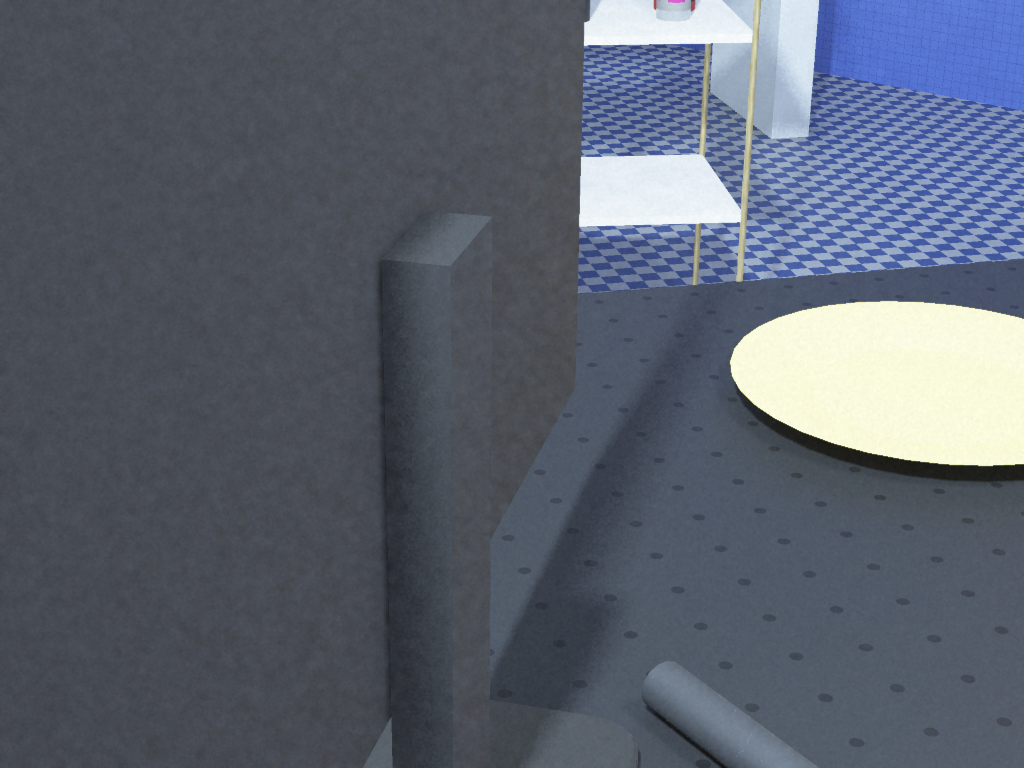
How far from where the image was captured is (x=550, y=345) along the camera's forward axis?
36.36 inches

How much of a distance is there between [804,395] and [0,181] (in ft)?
2.849

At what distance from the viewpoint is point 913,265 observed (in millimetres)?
3385

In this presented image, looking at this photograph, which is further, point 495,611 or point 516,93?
point 495,611

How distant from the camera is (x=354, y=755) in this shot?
667mm

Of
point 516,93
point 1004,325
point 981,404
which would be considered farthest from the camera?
point 1004,325

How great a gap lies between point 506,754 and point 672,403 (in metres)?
0.419

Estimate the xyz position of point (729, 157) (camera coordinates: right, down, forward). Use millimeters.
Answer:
(485, -505, 4010)

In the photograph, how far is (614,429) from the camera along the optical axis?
3.783 ft

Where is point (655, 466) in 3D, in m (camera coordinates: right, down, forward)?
(0.088, 0.051, 1.105)

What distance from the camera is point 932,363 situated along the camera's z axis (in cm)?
124.5

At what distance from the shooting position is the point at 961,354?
1.260 metres

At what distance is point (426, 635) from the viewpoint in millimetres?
685

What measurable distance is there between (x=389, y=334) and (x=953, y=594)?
1.488 ft

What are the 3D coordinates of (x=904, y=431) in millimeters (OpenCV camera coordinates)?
(250, 30, 1145)

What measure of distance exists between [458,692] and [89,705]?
275 mm

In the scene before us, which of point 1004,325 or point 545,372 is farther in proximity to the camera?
point 1004,325

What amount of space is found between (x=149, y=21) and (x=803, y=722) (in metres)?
0.542

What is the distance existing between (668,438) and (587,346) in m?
0.156

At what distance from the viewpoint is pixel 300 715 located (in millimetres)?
601

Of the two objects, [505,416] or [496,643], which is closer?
[505,416]

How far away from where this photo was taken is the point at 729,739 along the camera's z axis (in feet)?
2.656

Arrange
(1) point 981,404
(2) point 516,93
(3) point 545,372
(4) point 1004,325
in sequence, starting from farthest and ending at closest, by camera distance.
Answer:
(4) point 1004,325
(1) point 981,404
(3) point 545,372
(2) point 516,93
